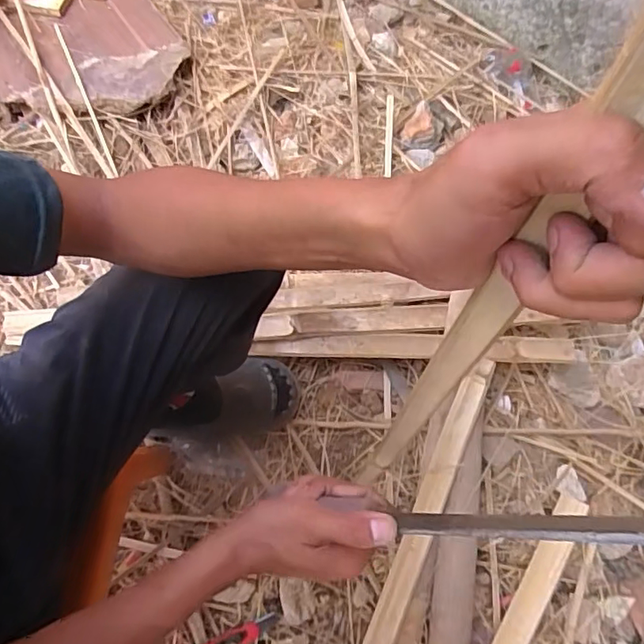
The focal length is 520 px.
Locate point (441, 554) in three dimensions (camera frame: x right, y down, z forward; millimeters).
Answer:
(182, 356, 853)

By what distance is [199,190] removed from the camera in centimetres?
32.3

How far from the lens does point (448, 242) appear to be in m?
0.19

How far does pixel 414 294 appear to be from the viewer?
92.7 cm

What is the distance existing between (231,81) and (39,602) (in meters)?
0.97

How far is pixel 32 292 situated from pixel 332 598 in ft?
2.42

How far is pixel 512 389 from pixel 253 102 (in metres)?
0.76

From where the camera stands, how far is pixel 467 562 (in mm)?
844

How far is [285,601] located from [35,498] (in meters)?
0.46

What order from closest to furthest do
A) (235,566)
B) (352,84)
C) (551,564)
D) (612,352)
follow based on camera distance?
(235,566) < (551,564) < (612,352) < (352,84)

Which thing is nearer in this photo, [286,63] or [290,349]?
[290,349]

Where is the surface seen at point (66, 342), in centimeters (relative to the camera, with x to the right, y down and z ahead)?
(-24.5, 1.9, 48.9)

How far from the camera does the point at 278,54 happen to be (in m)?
1.11

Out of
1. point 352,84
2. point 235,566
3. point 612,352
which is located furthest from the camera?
point 352,84

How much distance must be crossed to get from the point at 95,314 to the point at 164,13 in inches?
37.04

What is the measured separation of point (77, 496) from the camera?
501 mm

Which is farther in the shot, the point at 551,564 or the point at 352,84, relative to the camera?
the point at 352,84

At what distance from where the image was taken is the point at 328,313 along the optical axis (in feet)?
3.01

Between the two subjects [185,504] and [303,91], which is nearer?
[185,504]

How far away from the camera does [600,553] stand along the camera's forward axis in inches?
34.60

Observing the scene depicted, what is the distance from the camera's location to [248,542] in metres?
0.40

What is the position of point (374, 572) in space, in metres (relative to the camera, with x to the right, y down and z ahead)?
(0.077, 0.376, 0.831)

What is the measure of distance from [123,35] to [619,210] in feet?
3.90
